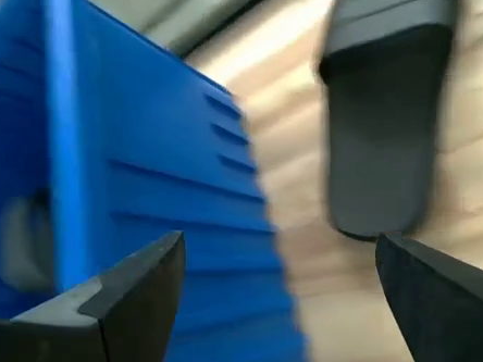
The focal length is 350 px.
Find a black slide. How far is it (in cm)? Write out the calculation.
Position in the image: (391, 29)
Edges: (328, 101), (437, 117)
Span in the image = sqrt((437 - 328)^2 + (117 - 101)^2) = 110 px
Real span ≈ 8.0 cm
Depth = focal length * real span / span in the image = 350 * 8.0 / 110 = 25.5 cm
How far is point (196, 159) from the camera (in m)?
0.257
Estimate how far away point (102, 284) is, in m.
0.070
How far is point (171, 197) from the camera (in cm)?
22.1
